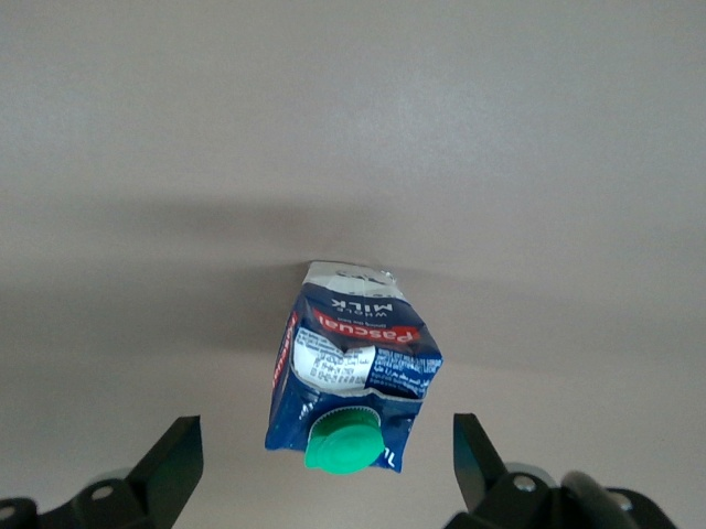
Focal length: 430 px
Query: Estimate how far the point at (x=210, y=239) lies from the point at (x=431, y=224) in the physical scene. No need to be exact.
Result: 192 millimeters
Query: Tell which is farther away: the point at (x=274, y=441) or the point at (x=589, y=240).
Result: The point at (x=589, y=240)
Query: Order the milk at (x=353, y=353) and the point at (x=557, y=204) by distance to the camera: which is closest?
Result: The milk at (x=353, y=353)
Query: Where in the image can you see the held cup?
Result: Not visible
